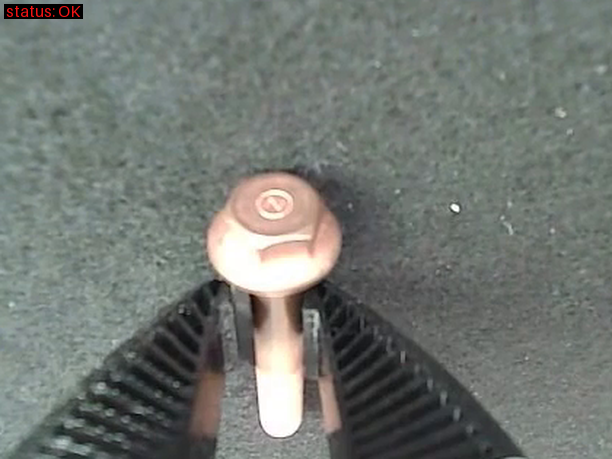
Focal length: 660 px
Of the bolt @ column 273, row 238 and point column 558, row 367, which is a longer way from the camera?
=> point column 558, row 367
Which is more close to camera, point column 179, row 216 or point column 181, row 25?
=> point column 181, row 25
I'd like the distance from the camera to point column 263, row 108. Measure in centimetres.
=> 10.8
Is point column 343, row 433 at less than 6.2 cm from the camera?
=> no
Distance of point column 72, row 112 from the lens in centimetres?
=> 11.3
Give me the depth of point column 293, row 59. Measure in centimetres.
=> 10.2
